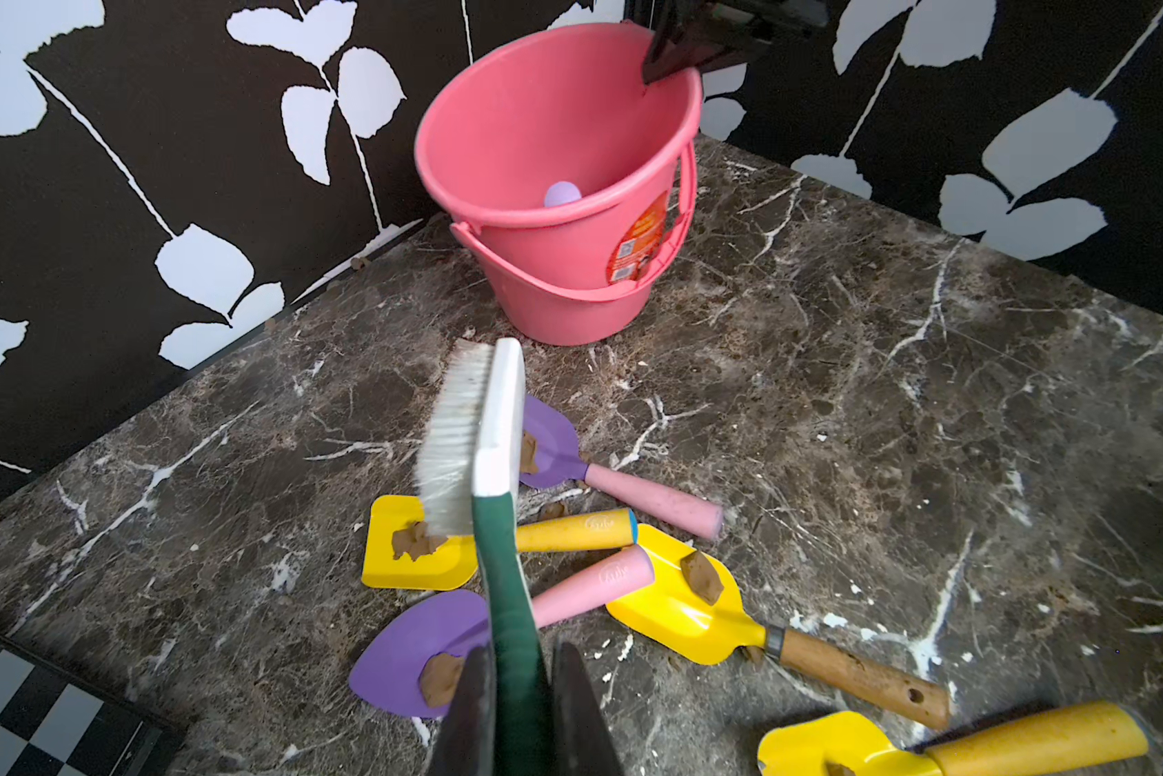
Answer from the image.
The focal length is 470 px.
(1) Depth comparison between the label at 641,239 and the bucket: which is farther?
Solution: the bucket
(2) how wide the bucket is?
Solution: 0.181 m
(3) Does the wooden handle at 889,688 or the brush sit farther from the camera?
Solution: the wooden handle
